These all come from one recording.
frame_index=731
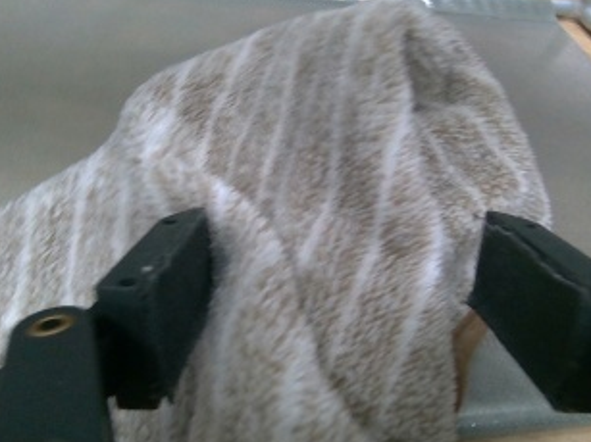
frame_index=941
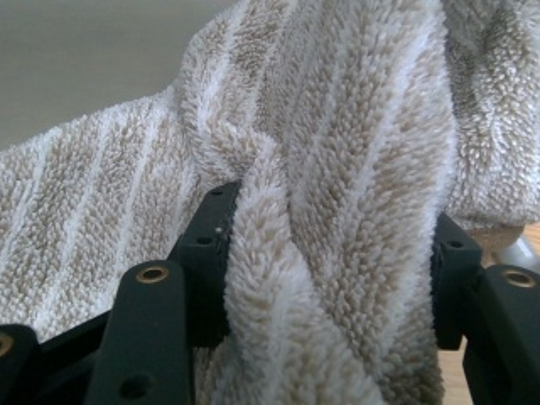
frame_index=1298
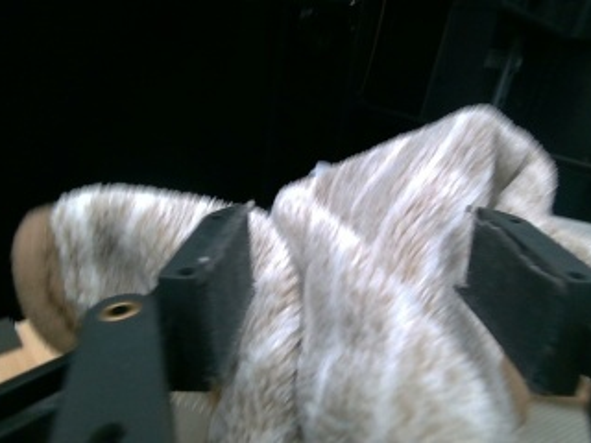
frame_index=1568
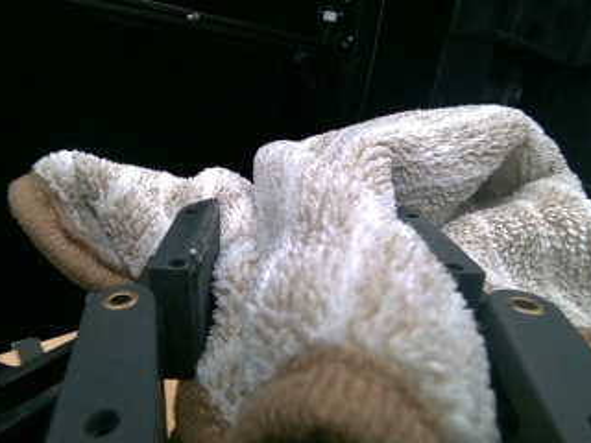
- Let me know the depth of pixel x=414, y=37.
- About 135.2 cm.
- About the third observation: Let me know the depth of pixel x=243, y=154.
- I'd say 137.6 cm.
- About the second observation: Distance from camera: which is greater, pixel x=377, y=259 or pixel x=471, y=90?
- Pixel x=471, y=90 is the more distant one.
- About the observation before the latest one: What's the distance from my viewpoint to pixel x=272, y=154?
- About 145.0 cm from the camera.
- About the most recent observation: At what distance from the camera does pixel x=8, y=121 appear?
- Roughly 83.2 cm from the viewpoint.
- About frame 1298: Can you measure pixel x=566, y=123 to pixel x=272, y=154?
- Straight line: 111.3 cm.
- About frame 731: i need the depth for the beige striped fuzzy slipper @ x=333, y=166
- Around 9.0 cm.
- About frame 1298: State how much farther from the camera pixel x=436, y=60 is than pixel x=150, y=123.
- It's 19.6 cm deeper.
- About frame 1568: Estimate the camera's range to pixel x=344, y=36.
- That's 138.0 cm.
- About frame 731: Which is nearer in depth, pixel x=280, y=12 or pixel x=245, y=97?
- The nearer one is pixel x=245, y=97.
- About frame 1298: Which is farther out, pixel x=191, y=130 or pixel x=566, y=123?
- Probably pixel x=566, y=123.
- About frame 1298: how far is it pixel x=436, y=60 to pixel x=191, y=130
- About 83.4 cm, straight-line.
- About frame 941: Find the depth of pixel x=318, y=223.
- Roughly 7.7 cm.
